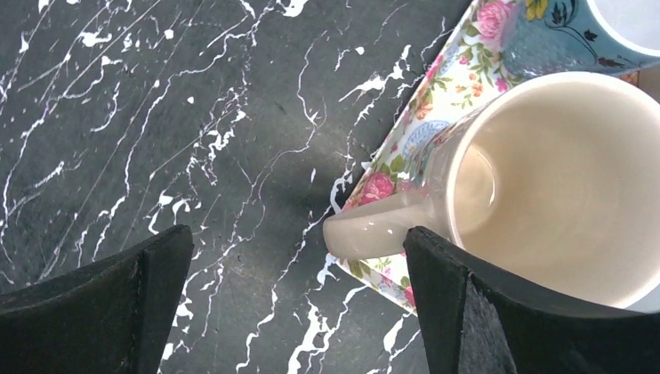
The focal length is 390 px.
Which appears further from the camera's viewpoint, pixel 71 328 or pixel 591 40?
pixel 591 40

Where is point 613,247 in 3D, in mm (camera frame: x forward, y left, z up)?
(164, -119, -26)

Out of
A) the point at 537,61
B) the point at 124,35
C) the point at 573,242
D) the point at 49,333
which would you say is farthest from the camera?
the point at 124,35

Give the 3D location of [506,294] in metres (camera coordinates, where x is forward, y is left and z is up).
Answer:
(0.081, -0.037, -0.022)

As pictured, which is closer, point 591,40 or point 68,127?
point 591,40

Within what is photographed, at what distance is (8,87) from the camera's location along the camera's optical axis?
26.3 centimetres

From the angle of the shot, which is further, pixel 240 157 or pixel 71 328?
pixel 240 157

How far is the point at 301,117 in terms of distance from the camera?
0.907 ft

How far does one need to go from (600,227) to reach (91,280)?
0.636 ft

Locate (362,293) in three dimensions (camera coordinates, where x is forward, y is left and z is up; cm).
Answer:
(28.5, -2.4, -7.8)

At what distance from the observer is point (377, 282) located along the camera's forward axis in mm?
272

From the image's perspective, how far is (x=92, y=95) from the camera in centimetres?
26.7

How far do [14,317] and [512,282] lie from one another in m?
0.098

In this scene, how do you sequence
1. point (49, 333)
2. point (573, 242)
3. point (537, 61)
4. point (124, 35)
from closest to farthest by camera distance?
point (49, 333)
point (573, 242)
point (537, 61)
point (124, 35)

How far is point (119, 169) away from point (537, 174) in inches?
10.64

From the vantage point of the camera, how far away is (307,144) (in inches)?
10.93

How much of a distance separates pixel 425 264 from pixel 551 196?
116 millimetres

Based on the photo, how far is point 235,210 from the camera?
277mm

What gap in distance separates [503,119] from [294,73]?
14.4 centimetres

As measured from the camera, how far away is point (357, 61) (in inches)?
10.90

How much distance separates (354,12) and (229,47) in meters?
0.093

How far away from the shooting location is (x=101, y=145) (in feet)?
0.883

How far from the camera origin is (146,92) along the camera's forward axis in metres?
0.269
